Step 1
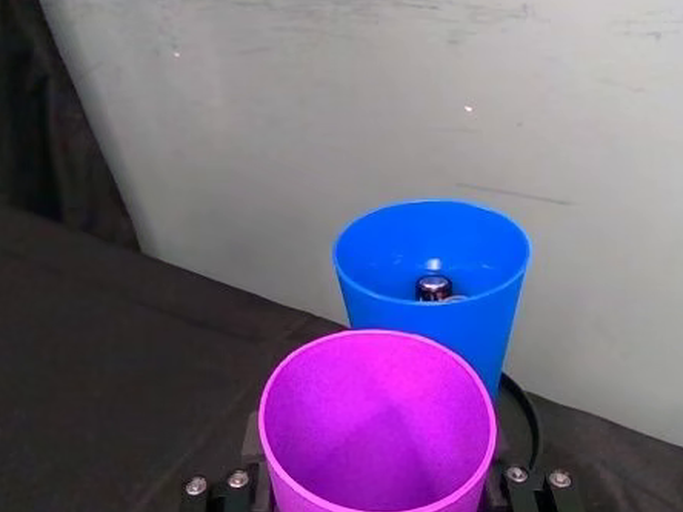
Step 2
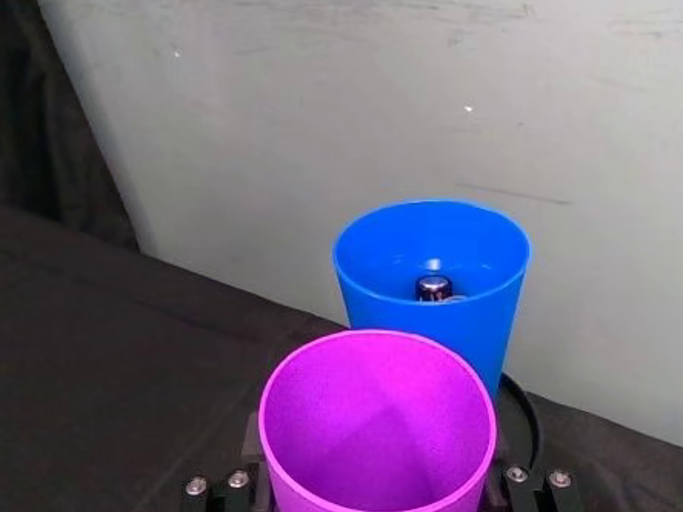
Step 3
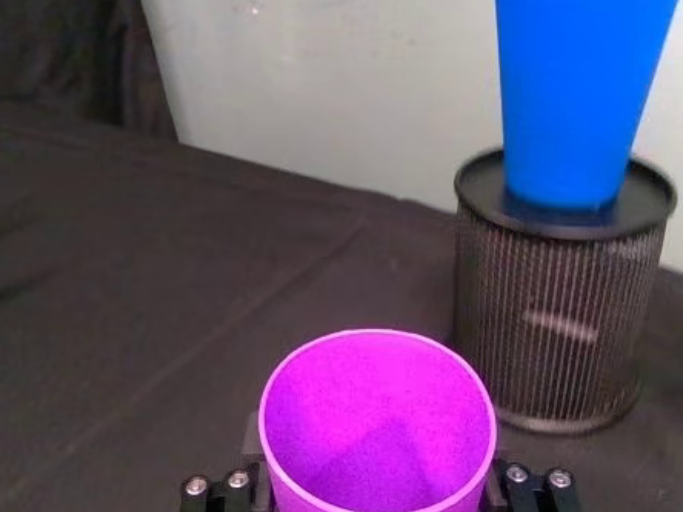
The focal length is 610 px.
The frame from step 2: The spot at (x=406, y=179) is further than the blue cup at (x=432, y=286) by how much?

0.52m

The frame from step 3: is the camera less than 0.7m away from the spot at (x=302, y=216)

yes

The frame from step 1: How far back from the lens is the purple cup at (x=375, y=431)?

0.15m

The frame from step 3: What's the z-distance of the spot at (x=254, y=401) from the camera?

0.28m

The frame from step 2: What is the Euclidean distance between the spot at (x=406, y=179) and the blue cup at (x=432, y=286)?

0.53m

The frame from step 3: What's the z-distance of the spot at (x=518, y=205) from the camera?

0.23m

